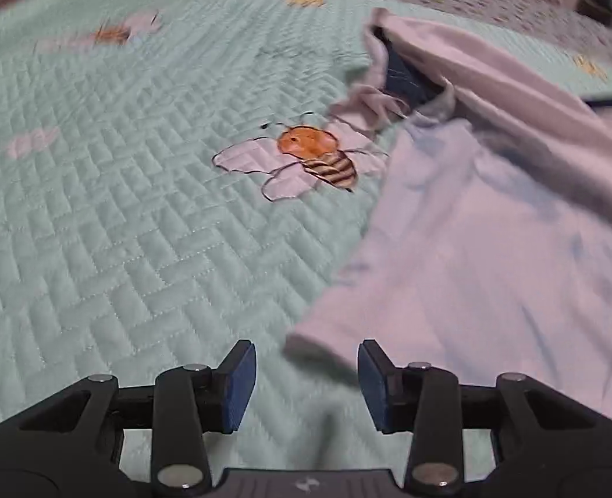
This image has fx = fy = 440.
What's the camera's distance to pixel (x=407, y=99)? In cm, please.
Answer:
Looks like 37.6 centimeters.
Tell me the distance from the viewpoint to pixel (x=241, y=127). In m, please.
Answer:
That's 0.347 meters.
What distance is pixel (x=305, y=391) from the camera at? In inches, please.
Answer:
It's about 7.2 inches away.
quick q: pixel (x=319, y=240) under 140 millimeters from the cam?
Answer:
Nope.
